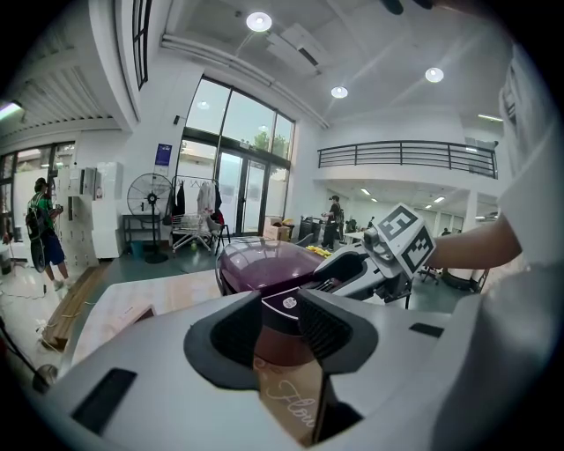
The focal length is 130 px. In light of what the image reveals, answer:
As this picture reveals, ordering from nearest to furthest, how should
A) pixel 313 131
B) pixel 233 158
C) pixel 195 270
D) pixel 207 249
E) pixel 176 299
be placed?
pixel 176 299 < pixel 195 270 < pixel 207 249 < pixel 233 158 < pixel 313 131

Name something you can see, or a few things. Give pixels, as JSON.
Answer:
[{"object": "cooker", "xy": [261, 262]}]

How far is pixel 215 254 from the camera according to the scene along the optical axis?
245.9cm

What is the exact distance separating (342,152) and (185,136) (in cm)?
504.2

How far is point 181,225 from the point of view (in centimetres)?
248.2

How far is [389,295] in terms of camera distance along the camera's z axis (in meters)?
0.163

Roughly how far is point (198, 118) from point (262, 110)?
2128 millimetres

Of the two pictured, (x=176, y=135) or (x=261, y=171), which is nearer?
(x=176, y=135)

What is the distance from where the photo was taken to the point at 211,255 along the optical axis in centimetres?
246.9

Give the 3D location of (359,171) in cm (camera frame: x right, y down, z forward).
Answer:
(280.0, -188.3, 397.5)

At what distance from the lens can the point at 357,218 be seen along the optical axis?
6.505 metres

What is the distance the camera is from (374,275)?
0.535ft

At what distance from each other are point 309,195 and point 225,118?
13.030 ft

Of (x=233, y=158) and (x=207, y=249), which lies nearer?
(x=207, y=249)

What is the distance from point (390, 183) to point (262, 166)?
4311 mm

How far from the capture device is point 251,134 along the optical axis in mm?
3521

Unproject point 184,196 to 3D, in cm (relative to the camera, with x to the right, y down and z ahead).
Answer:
(-201.6, -62.6, 248.5)

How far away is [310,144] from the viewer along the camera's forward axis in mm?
4755
